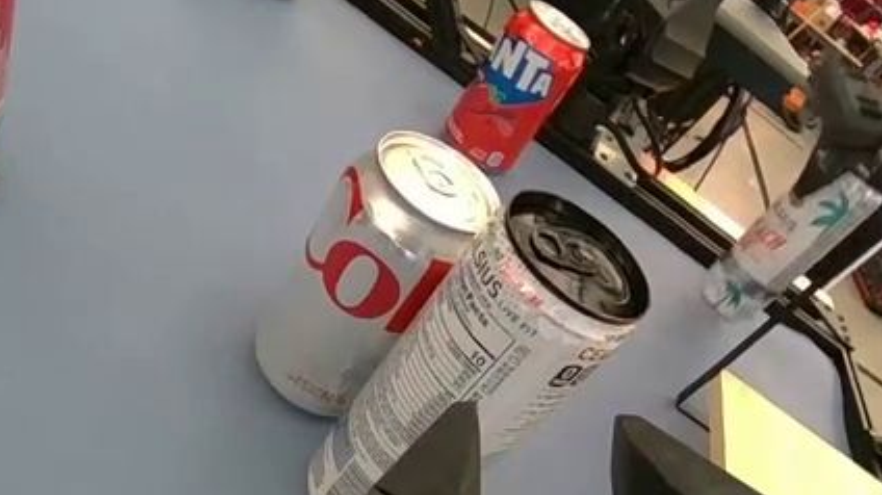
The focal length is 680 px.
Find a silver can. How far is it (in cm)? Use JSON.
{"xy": [367, 263], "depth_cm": 25.2}
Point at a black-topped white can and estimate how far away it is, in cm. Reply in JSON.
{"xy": [487, 346], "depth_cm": 20.2}
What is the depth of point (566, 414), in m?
0.419
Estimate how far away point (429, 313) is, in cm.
22.4
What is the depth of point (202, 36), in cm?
45.6
